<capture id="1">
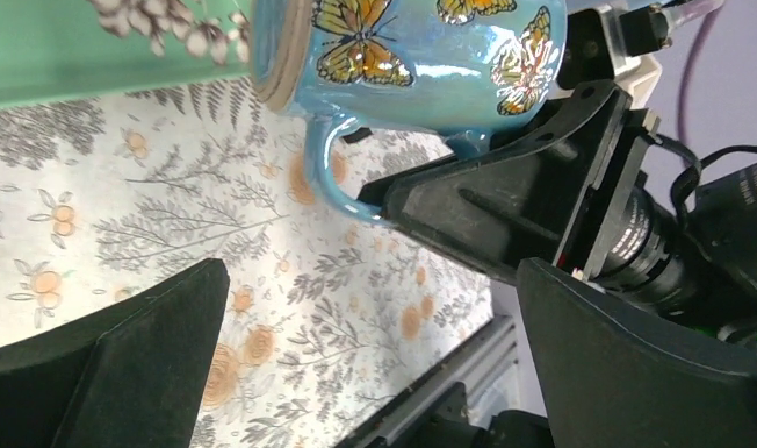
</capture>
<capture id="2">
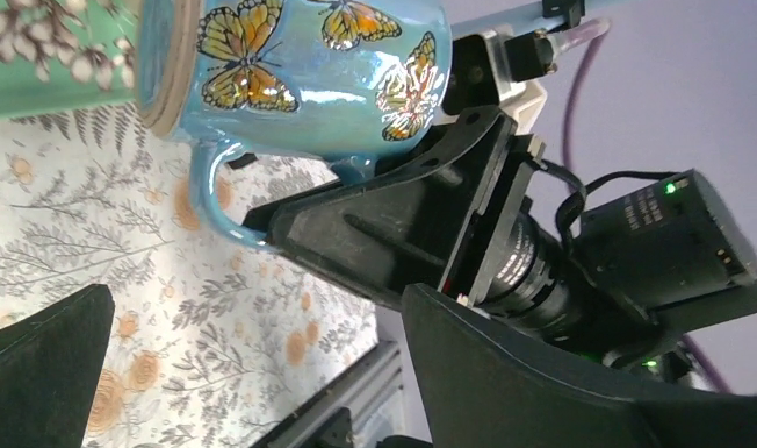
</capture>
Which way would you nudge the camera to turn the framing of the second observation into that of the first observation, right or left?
left
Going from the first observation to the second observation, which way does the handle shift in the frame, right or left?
left
